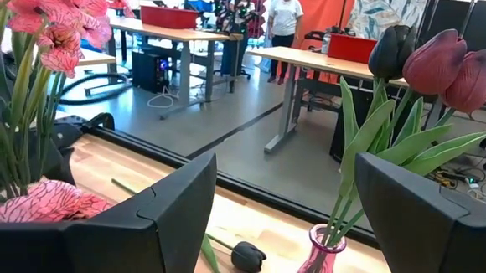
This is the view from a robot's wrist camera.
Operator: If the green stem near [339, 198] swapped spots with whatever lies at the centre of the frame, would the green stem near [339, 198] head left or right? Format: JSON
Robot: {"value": "left"}
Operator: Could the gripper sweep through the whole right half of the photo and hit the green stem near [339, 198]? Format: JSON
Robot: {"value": "yes"}
